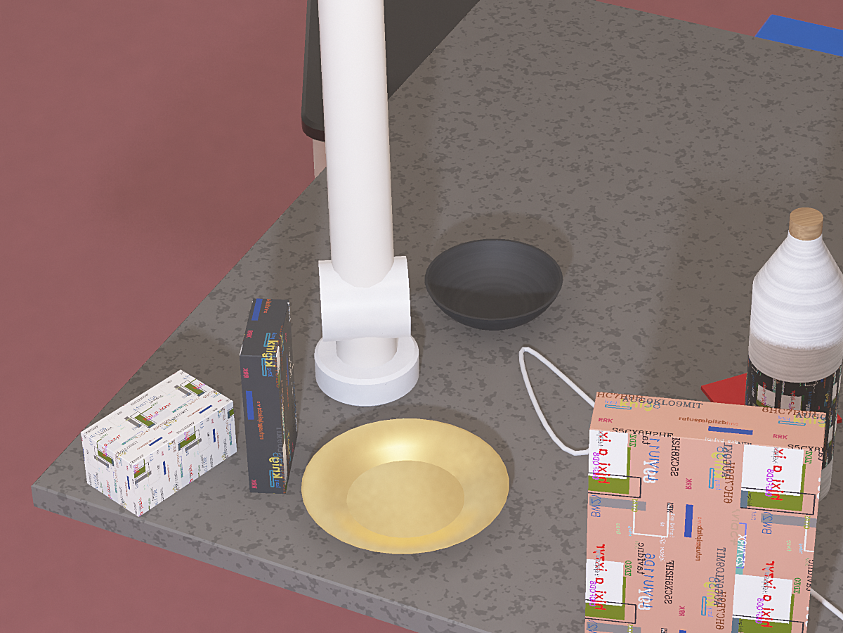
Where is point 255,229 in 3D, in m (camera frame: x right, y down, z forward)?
(-0.273, -0.143, 4.383)

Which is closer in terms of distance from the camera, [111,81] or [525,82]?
[525,82]

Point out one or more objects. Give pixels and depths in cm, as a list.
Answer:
- plate (404, 486): 259.5 cm
- bottle (799, 330): 243.4 cm

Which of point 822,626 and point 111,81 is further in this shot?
point 111,81

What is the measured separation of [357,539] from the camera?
2.52 meters

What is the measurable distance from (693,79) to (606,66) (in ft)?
0.35

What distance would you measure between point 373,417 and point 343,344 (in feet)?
0.26

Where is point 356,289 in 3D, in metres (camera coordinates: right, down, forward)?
(-0.064, -0.027, 2.641)

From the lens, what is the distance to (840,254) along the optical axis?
9.498ft

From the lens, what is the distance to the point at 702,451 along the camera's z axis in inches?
88.62

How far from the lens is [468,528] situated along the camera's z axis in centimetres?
252.5

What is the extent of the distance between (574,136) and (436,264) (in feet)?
1.12

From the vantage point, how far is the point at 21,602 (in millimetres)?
3678

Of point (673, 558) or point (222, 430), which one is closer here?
point (673, 558)

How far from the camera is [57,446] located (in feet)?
12.95

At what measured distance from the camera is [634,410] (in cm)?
227.7

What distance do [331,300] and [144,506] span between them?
0.28m

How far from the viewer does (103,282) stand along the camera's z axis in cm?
427.4
